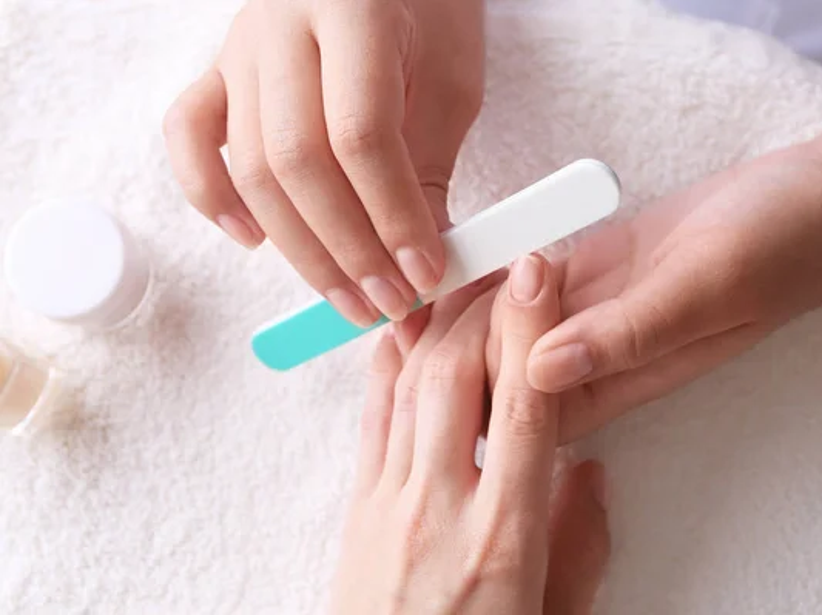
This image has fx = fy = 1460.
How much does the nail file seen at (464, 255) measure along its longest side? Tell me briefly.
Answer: It measures roughly 12.3cm.
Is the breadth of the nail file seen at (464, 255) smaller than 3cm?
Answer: yes
